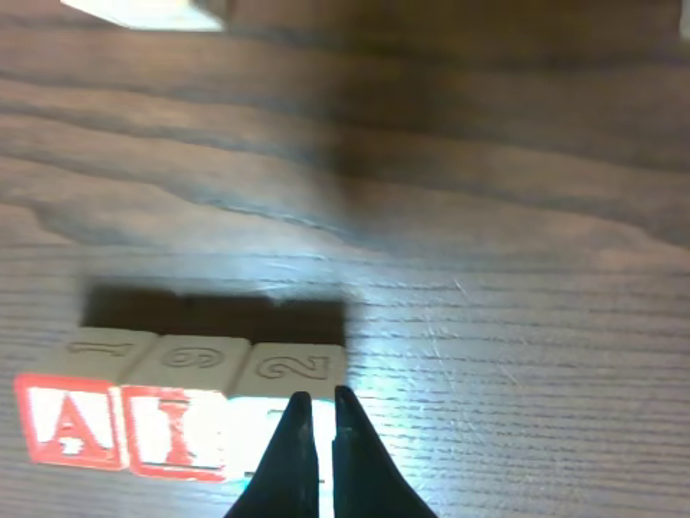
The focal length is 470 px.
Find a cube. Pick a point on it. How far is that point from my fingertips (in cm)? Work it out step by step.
Where the fingertips would meet: pixel (308, 428), depth ≈ 9.5 cm
Cube: pixel (65, 387), depth ≈ 12.7 cm
Forward = object depth - fingertip depth = 12.7 - 9.5 = 3.2 cm
Right of the fingertips ≈ -6.7 cm
Down from the fingertips ≈ 0.1 cm
Distance = √(forward² + right² + down²) = √(3.2² + (-6.7)² + 0.1²) = 7.4 cm
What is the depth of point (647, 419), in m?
0.14
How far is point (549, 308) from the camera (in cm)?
13.6
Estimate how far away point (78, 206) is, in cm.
14.3
